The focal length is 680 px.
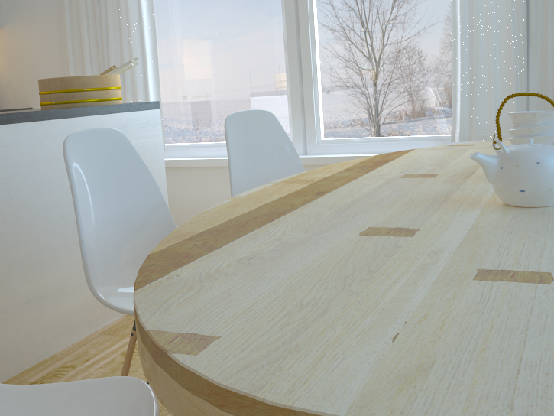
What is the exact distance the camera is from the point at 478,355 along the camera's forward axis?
618 mm

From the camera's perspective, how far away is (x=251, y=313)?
30.5 inches

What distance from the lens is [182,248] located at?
1.11 metres

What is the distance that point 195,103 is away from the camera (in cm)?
451

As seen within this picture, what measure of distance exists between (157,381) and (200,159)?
3.75 metres

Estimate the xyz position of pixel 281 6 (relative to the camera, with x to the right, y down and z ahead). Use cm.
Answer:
(3, -125, 414)

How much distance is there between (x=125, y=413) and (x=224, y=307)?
44 centimetres

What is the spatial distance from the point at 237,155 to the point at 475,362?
1877mm

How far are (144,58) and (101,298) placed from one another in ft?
9.97

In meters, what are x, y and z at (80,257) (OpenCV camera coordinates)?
(-0.81, 0.20, 2.82)

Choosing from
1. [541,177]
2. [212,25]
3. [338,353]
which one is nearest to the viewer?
[338,353]

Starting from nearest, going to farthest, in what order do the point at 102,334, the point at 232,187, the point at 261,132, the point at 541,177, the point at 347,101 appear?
the point at 541,177
the point at 232,187
the point at 261,132
the point at 102,334
the point at 347,101

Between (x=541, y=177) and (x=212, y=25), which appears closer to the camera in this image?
(x=541, y=177)

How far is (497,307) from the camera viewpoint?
74 centimetres

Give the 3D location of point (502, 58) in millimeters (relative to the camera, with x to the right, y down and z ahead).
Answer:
(1178, -780, 3495)

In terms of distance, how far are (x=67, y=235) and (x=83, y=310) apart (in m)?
0.33

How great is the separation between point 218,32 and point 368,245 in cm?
355

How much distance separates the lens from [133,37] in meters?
4.40

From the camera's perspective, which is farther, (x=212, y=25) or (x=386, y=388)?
(x=212, y=25)

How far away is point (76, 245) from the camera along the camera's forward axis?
2.79 m

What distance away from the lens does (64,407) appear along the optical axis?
3.87ft

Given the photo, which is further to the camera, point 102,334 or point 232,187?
point 102,334

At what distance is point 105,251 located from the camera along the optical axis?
5.75 ft
